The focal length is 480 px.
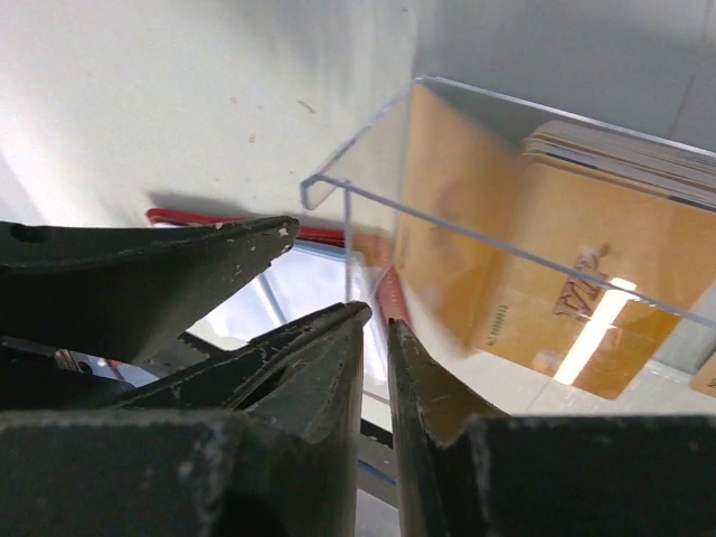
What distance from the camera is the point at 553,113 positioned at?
0.137 metres

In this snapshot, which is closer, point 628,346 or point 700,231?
point 700,231

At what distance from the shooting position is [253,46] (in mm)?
175

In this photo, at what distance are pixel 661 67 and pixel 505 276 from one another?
0.229 ft

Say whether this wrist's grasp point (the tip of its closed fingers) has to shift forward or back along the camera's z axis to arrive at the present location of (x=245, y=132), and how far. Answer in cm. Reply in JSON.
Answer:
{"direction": "forward", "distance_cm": 5.9}

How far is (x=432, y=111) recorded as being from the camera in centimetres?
15.6

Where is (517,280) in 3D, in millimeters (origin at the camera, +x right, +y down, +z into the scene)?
(50, 4, 150)

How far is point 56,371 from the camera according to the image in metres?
0.136

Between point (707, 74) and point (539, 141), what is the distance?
0.135ft

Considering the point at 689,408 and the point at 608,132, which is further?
the point at 689,408

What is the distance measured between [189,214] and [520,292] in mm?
196

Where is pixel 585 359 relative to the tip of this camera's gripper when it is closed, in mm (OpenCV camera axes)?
(71, 13, 9)

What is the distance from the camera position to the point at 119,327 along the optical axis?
0.148 m

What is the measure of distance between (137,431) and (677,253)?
0.455 feet

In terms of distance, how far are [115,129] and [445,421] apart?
0.820ft

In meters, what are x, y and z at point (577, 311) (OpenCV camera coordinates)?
(0.069, 0.013, 0.147)

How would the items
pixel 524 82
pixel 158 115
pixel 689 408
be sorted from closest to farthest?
pixel 524 82 → pixel 689 408 → pixel 158 115

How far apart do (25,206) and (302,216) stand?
29.6 cm

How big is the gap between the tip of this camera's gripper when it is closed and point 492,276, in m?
0.042

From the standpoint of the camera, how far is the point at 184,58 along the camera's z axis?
0.196 meters

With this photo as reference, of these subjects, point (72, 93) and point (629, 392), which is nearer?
point (629, 392)

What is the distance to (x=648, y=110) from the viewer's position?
12.5 centimetres

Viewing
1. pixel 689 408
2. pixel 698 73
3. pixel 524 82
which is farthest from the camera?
pixel 689 408

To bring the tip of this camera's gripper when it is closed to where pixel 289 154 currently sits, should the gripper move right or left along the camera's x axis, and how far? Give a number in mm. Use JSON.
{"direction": "left", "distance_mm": 34}

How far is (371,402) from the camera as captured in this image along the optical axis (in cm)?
33.1

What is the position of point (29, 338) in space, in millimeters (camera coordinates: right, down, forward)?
(-88, 19, 131)

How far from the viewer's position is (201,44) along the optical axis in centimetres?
18.7
